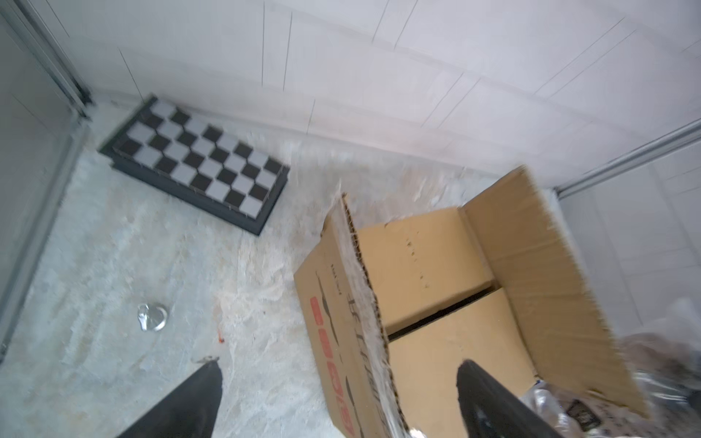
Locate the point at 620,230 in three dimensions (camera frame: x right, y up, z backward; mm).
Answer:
(741, 9, -642)

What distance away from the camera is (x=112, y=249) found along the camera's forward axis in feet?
1.16

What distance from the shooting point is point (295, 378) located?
1.221 feet

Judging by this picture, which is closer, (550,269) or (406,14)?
(550,269)

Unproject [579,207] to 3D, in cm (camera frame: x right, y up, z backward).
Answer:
(71.5, 7.3, -72.7)

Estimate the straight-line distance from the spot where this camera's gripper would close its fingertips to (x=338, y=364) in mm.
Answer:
192

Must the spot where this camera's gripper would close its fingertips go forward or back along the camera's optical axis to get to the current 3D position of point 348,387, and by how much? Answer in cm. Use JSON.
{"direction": "forward", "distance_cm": 15.3}

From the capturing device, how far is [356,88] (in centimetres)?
45.0

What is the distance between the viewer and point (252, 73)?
418 millimetres

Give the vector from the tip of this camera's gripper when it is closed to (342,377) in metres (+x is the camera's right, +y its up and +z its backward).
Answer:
(0.004, -0.095, -0.171)

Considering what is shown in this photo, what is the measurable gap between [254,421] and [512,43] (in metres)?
0.65

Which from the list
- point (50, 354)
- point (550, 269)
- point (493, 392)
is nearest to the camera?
point (493, 392)

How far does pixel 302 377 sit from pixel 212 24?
504mm

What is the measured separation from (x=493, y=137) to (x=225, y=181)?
58.5 centimetres

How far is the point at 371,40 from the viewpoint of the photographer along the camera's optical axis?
1.233 feet

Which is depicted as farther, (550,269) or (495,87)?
(495,87)

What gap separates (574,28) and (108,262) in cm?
74.9

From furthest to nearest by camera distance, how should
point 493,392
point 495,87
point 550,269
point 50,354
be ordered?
point 495,87, point 50,354, point 550,269, point 493,392

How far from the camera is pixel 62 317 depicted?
0.31m

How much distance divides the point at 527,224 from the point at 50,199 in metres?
0.62

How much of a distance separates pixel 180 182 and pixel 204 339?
0.22 m

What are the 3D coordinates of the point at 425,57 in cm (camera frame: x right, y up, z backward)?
(14.1, 27.0, -40.0)

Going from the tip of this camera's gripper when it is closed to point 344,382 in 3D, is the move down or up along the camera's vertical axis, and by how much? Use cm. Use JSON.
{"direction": "down", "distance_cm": 9.6}

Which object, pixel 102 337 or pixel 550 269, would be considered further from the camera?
pixel 102 337

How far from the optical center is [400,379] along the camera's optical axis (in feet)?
0.77

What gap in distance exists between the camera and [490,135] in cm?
56.7

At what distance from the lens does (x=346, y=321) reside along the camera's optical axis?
22.0 cm
